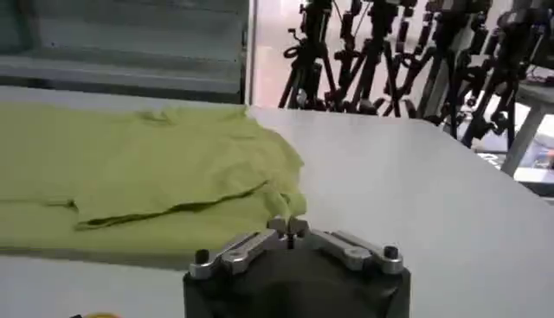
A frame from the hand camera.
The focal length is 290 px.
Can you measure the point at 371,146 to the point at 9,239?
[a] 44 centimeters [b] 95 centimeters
a
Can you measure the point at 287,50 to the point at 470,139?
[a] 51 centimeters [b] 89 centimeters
b
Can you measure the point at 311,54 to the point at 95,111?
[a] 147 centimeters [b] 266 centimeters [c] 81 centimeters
c
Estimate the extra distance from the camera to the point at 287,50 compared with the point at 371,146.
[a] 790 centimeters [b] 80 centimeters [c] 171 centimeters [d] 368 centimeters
b
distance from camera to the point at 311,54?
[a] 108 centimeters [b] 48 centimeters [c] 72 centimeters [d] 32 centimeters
a
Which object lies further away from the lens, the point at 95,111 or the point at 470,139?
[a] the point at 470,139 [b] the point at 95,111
a
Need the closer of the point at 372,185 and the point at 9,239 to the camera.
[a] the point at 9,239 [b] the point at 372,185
a
